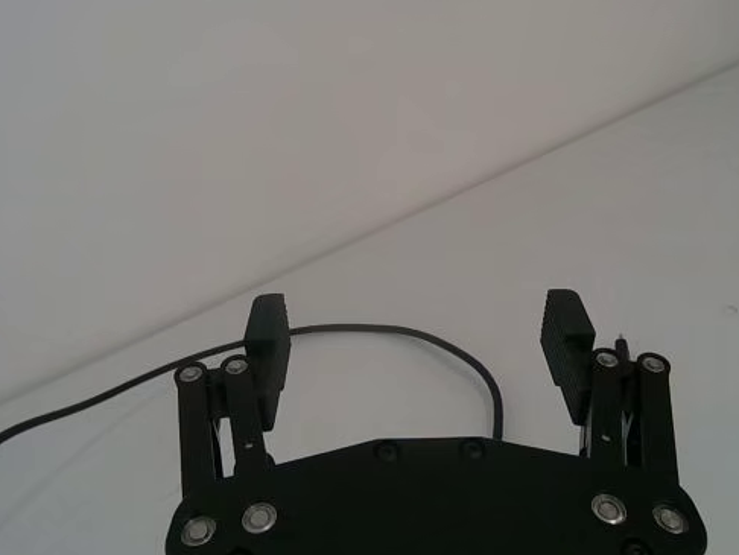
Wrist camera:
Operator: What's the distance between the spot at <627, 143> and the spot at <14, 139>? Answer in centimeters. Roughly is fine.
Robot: around 50 centimeters
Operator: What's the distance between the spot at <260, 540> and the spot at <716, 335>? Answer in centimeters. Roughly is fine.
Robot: around 31 centimeters
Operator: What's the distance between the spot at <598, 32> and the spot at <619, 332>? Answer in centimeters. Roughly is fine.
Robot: around 35 centimeters
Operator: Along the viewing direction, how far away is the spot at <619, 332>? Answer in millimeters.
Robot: around 352 millimeters
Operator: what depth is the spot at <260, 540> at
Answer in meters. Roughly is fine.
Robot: around 0.10 meters
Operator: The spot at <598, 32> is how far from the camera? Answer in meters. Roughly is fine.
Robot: around 0.56 meters
